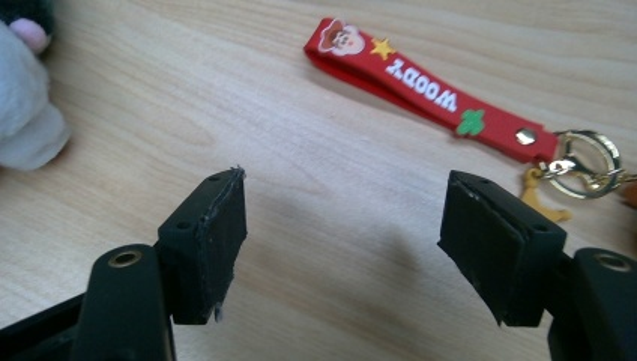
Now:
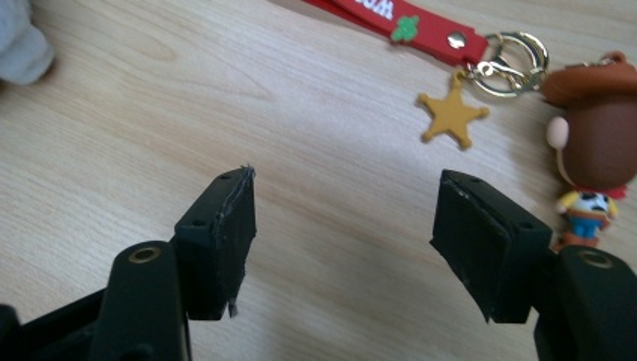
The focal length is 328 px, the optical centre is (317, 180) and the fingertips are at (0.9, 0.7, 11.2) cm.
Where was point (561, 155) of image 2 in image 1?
out of view
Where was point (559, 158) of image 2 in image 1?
out of view
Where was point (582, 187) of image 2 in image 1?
out of view
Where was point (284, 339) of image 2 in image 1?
out of view
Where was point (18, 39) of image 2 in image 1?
[33, 121]
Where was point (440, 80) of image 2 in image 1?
[511, 178]
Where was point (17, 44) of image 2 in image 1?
[30, 126]
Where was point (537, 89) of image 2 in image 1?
[614, 190]
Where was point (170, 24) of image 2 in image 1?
[208, 105]
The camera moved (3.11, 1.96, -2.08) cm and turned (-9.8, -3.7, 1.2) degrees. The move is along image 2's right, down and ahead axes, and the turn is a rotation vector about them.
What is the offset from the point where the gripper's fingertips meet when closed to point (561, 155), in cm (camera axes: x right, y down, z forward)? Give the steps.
Same point in image 1: out of view, so can't triangulate
Depth by eye ≈ 12.4 cm
Right of the camera = (x - centre x) * depth / focal length = (561 - 317) * 12.4 / 328 = 9.2 cm
Down from the camera = (y - centre y) * depth / focal length = (155 - 180) * 12.4 / 328 = -0.9 cm
Offset = (right, down, depth) - fingertips = (9.2, -0.9, 12.4) - (0.9, 0.7, 11.2) = (8.3, -1.6, 1.2) cm
Would closing now pinch that exact spot? no
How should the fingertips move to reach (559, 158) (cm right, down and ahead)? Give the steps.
Same point in image 1: out of view, so can't triangulate
Depth by eye ≈ 12.5 cm
Right of the camera = (x - centre x) * depth / focal length = (559 - 317) * 12.5 / 328 = 9.2 cm
Down from the camera = (y - centre y) * depth / focal length = (158 - 180) * 12.5 / 328 = -0.8 cm
Offset = (right, down, depth) - fingertips = (9.2, -0.8, 12.5) - (0.9, 0.7, 11.2) = (8.3, -1.5, 1.3) cm
Would closing now pinch that exact spot? no
